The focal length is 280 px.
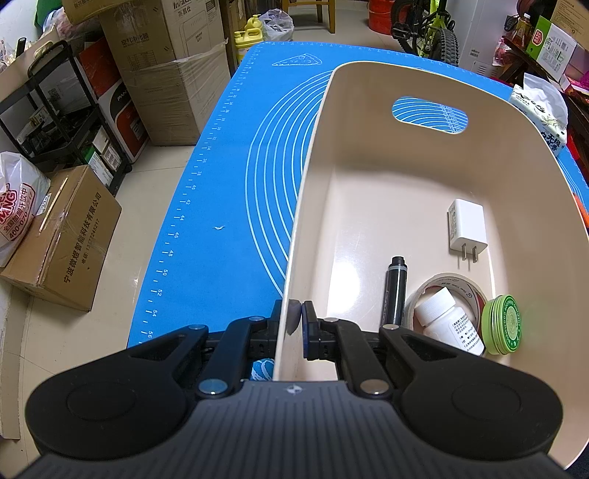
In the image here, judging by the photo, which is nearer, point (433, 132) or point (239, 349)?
point (239, 349)

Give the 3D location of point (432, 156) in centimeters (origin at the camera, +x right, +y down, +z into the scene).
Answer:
(14.5, -8.9, 25.5)

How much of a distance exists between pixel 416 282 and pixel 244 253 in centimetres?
15.2

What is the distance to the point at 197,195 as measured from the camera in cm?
27.1

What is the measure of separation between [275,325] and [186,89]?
89.1cm

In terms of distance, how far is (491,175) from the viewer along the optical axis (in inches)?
9.19

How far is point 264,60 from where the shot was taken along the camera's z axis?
41.9cm

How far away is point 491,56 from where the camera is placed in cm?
90.4

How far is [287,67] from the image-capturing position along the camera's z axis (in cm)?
40.0

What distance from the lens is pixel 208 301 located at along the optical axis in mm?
218

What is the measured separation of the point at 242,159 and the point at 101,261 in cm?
71.4

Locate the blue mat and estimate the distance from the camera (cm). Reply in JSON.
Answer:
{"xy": [228, 184], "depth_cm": 27.8}

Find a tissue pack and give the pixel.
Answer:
(544, 114)

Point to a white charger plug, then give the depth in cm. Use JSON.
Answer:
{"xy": [466, 228], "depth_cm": 22.0}

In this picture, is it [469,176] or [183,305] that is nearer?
[183,305]

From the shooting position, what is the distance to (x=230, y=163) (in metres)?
0.29

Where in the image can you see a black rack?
(55,110)

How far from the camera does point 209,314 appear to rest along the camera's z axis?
212mm

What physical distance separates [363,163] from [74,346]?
910mm

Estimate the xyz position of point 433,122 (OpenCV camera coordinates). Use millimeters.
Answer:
(198, -170, 332)

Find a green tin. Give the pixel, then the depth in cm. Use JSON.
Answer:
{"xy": [504, 324], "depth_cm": 16.1}

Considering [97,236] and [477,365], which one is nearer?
[477,365]

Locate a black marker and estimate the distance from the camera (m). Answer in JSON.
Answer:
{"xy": [395, 290], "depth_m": 0.205}
